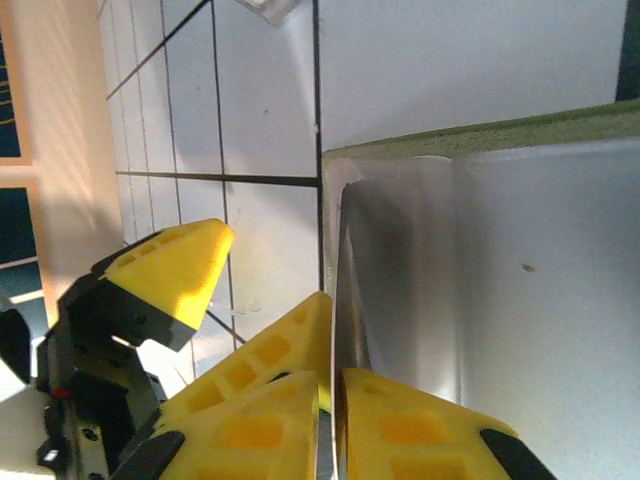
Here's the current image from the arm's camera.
Q: Is point (565, 444) more remote from the camera than point (141, 314)?
A: no
Q: Are the camera and point (137, 149) separated by more than 20 cm?
A: yes
Q: What's the distance between the holder at (479, 135) and point (551, 334)? Reply in plain English.
A: Roughly 4.9 cm in a straight line.
Q: Given point (432, 72) and point (588, 162), return the one farther from the camera. Reply in plain English.
A: Point (432, 72) is the more distant one.
Q: Please verify whether the lens is less than 20 cm from point (561, 175).
A: yes
